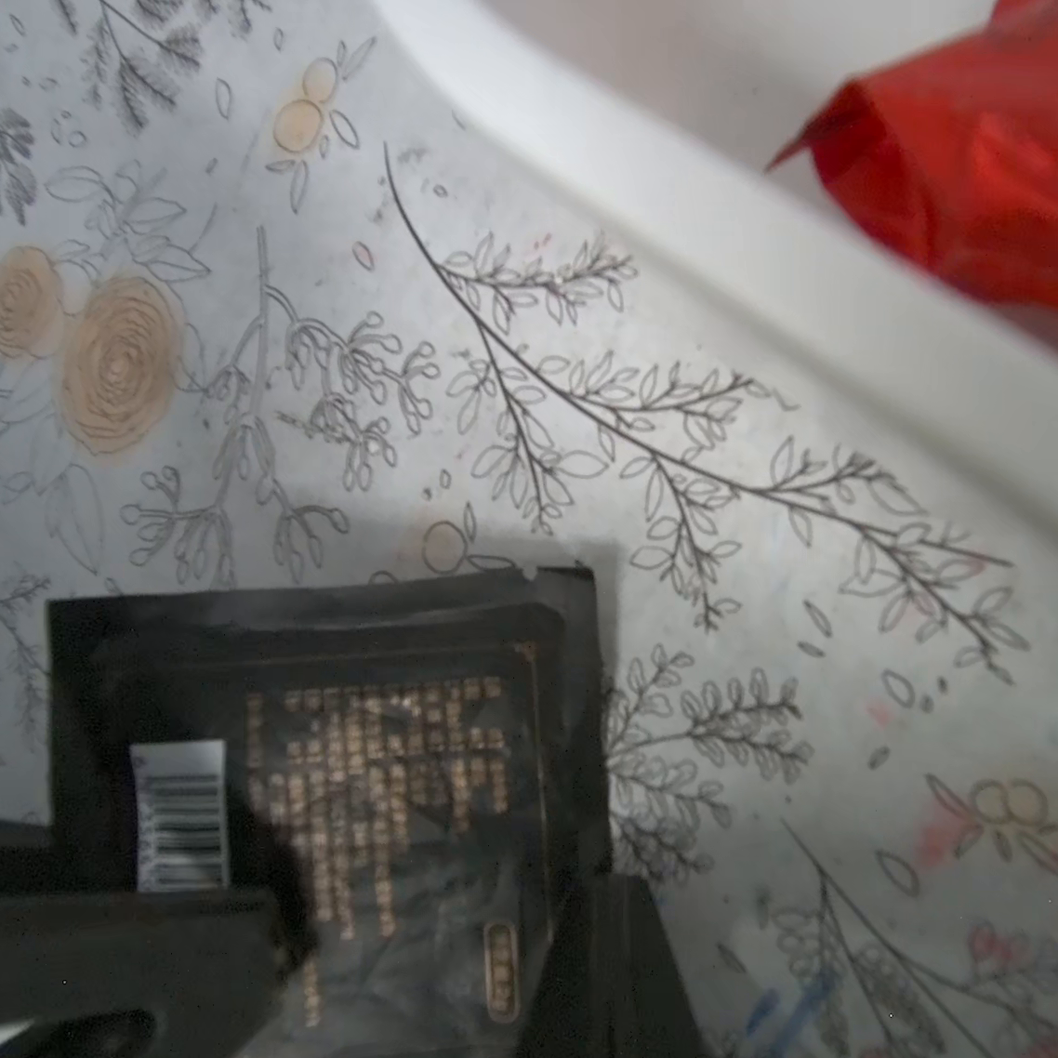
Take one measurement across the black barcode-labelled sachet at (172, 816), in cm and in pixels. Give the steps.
Actual size: about 1.4 cm
Opposite edges: (137, 818), (225, 814)
Size in the image = sqrt((225 - 137)^2 + (818 - 814)^2) = 88 px
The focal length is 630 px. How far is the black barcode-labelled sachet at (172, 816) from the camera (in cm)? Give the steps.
Depth = focal length * actual size / size in the image = 630 * 1.4 / 88 = 10.0 cm
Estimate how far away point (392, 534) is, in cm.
11.8
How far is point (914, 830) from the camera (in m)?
0.088
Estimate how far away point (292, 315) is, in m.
0.130
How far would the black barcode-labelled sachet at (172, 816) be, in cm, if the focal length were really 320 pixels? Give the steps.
Depth = focal length * actual size / size in the image = 320 * 1.4 / 88 = 5.1 cm
